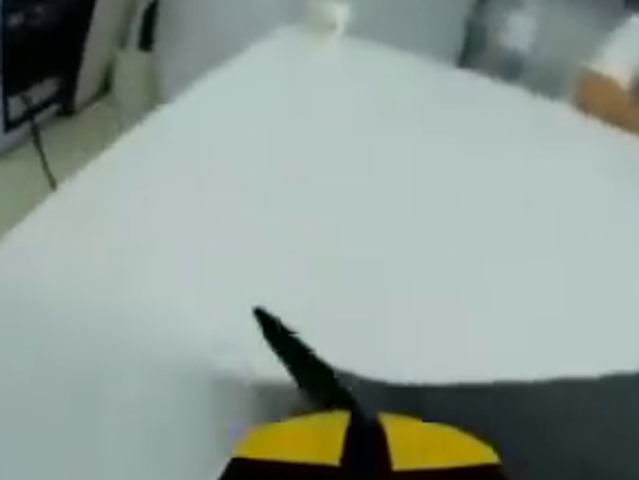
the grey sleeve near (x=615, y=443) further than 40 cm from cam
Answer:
no
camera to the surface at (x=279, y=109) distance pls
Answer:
47.5 cm
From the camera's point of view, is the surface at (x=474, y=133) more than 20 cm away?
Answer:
yes
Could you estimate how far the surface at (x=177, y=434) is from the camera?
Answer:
17.5 cm
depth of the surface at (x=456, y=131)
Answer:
52.8 cm
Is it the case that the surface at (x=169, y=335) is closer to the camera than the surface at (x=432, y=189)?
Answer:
yes
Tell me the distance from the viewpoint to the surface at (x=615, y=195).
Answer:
48.3 cm
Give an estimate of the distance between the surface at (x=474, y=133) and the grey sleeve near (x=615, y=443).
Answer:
42.0 cm
